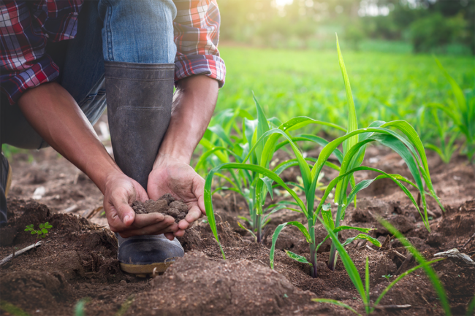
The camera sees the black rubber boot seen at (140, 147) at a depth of 0.90 m.
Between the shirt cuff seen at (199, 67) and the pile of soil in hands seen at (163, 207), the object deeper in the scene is the shirt cuff.
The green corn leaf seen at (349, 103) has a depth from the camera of 0.79 m.
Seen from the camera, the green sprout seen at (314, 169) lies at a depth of 0.80 m.
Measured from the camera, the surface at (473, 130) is 1.40 m away.
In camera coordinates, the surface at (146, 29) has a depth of 0.89 m.
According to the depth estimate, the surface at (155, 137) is 0.92 m from the camera.
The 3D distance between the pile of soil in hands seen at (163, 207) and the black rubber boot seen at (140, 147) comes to 0.15 m.
